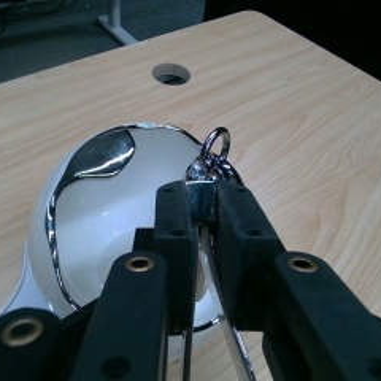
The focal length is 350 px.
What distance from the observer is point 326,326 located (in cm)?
5.6

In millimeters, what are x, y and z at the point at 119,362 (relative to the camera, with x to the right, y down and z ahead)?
(-10, 25, 49)

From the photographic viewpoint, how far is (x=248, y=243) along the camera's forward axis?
0.254 ft

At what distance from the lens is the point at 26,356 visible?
0.162ft

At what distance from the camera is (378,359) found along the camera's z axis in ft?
0.17

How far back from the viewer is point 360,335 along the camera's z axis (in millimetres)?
55

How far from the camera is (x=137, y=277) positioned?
0.07 metres

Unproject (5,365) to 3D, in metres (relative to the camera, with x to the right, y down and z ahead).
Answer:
(-0.027, 0.025, 0.048)

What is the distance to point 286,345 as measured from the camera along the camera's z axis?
70mm

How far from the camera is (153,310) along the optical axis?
5.8 cm

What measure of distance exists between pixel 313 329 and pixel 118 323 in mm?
31

